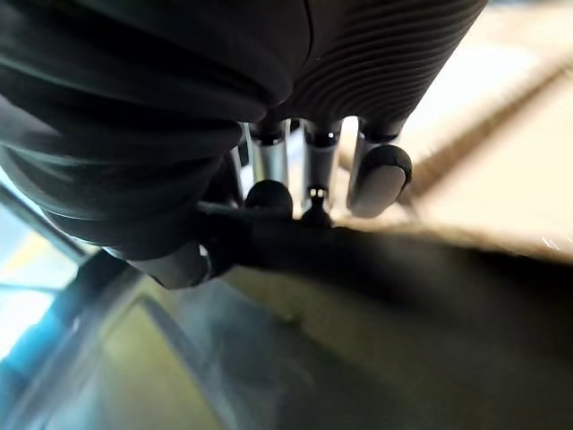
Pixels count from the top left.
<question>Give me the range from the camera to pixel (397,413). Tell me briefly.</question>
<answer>Somewhere near 8.5 centimetres.</answer>
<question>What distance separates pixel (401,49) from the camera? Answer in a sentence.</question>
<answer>The depth is 5.8 centimetres.</answer>
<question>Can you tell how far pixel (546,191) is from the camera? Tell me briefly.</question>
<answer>Roughly 11.3 centimetres.</answer>
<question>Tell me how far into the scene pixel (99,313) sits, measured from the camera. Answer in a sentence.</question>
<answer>I'd say 20.4 centimetres.</answer>
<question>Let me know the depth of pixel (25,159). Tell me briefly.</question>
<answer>4.9 centimetres from the camera.</answer>
